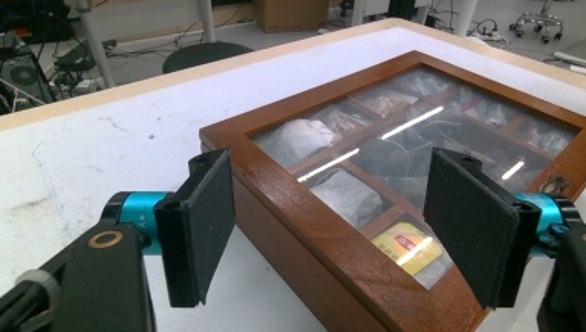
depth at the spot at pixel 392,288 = 0.14 meters
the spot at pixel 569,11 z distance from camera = 3.46 meters
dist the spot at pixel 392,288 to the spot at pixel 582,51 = 3.59 meters
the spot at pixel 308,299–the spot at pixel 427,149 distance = 0.14 meters
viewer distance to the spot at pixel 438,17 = 2.87 meters
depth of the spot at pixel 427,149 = 0.24 meters
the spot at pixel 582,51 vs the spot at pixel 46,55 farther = the spot at pixel 582,51
